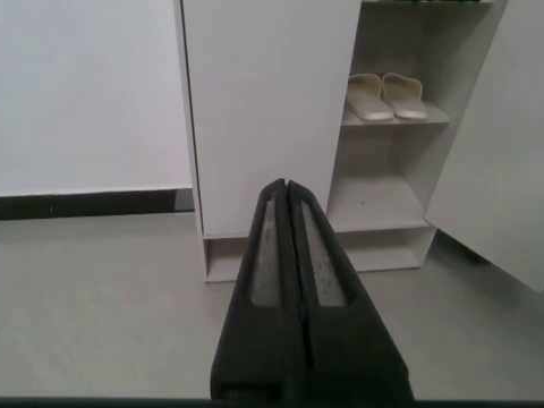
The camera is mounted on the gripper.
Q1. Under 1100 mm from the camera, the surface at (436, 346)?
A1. yep

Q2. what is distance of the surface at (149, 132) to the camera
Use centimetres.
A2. 83.1

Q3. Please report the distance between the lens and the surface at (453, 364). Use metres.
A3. 0.700

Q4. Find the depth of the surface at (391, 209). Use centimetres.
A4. 81.1

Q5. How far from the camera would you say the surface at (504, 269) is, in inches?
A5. 26.5

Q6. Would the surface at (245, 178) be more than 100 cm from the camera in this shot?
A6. nope

